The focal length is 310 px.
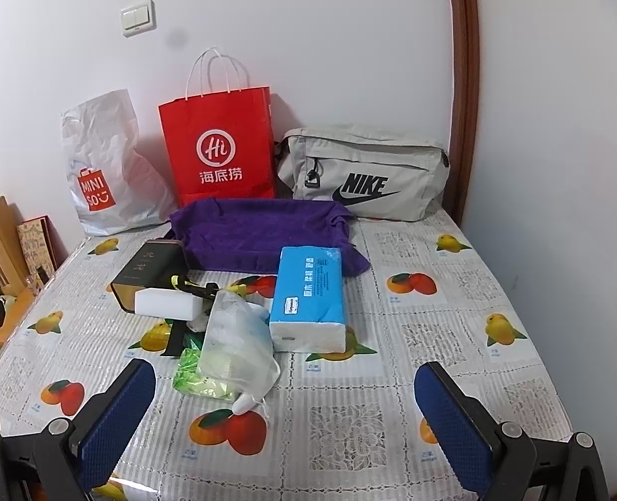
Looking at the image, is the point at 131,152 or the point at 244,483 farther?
the point at 131,152

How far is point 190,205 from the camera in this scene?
0.649 metres

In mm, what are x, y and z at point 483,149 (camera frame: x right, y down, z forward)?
(454, -268, 668)

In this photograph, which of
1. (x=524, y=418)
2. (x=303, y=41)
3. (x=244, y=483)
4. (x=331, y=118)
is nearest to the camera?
(x=244, y=483)

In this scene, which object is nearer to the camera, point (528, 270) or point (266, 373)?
point (266, 373)

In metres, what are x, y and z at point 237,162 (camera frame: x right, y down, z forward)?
(-0.152, -0.193, 0.637)

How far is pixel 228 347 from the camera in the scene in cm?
30.5

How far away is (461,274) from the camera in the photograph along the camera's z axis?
49.4 centimetres

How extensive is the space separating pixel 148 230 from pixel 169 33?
0.499 m

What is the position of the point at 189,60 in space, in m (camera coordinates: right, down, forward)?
(-0.273, -0.469, 0.596)

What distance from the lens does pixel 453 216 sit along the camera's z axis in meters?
0.833

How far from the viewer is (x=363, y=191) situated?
623 mm

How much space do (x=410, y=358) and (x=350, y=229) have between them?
323 mm

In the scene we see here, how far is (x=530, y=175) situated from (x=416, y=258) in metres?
0.326

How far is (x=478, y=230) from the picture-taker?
0.742 m

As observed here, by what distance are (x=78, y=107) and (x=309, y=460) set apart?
0.699 meters

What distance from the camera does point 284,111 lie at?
0.697 meters

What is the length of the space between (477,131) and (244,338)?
0.758 m

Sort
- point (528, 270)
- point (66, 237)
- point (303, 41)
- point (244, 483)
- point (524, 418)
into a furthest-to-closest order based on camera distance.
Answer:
point (66, 237) → point (303, 41) → point (528, 270) → point (524, 418) → point (244, 483)

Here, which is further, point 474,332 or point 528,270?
point 528,270

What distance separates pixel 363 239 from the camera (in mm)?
585

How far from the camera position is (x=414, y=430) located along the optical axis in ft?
0.882

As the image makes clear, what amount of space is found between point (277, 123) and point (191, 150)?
0.742 ft
